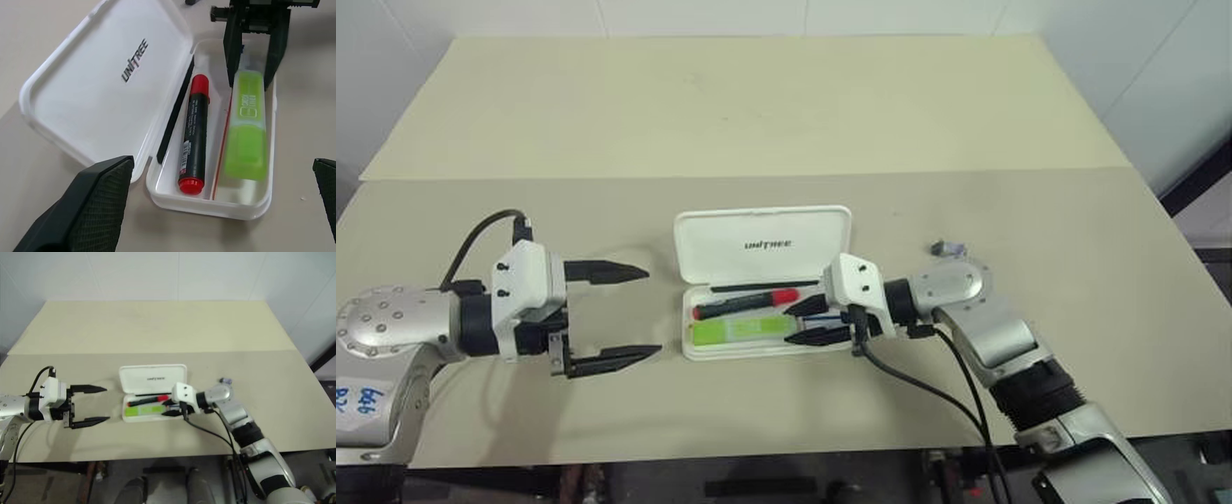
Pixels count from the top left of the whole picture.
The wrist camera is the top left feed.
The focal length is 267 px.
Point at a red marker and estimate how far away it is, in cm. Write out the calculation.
Location: (193, 129)
Edge pixels: (185, 134), (206, 135)
Span in the image = √((206 − 185)² + (135 − 134)²) = 21 px
Actual span ≈ 1.8 cm
Depth = focal length × actual span ÷ span in the image = 267 × 1.8 ÷ 21 = 22.9 cm
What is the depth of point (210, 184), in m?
0.21
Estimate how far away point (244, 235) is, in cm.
18.0
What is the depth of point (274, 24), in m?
0.23
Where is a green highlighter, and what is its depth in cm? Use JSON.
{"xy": [249, 133], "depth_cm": 18.6}
